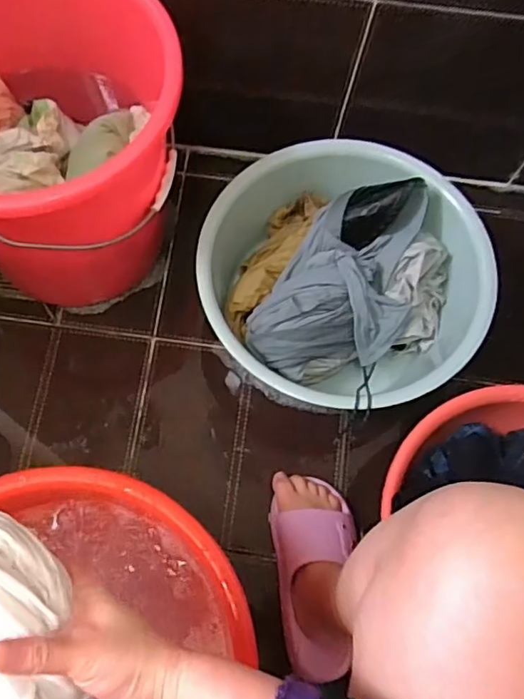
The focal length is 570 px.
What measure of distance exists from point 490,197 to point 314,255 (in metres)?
0.436

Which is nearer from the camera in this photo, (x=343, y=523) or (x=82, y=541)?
(x=82, y=541)

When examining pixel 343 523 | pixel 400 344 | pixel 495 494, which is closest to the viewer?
pixel 495 494

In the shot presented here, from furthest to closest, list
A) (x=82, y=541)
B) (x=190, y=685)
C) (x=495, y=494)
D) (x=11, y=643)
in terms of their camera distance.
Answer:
(x=82, y=541) → (x=495, y=494) → (x=190, y=685) → (x=11, y=643)

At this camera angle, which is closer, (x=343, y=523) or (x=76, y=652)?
(x=76, y=652)

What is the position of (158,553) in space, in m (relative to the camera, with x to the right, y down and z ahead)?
(-0.101, 0.200, 0.535)

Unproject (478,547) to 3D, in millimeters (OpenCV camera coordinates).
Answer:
(123, 113, 328)

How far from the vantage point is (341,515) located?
0.748 meters

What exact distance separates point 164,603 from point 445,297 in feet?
1.926

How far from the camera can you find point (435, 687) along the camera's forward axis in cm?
31.3

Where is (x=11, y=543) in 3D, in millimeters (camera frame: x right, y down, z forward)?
(-155, 120, 332)

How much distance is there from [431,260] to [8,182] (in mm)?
562

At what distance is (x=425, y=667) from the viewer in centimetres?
31.8

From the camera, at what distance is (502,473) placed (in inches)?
25.70

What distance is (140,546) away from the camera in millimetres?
536

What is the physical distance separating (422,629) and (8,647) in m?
0.231

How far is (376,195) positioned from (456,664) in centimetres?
62.0

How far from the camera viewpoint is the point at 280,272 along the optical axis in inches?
32.06

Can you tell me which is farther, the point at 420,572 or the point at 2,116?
the point at 2,116

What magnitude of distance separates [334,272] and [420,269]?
0.117 meters

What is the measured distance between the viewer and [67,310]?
88.6 cm

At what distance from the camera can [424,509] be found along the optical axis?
0.368m

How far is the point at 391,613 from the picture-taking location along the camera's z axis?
0.346 m
